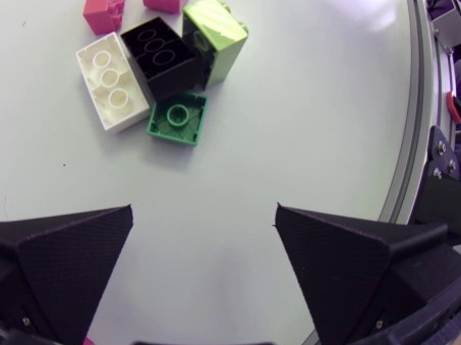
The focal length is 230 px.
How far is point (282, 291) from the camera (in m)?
0.160
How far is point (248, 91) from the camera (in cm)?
16.5
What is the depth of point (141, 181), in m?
0.156
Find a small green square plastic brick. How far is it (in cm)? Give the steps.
Location: (177, 112)
Endpoints: (152, 110), (202, 121)
Apparent size = √((202 − 152)² + (121 − 110)²) = 51 px
Physical size ≈ 3.3 cm
Distance = focal length × physical size / apparent size = 230 × 3.3 / 51 = 14.9 cm
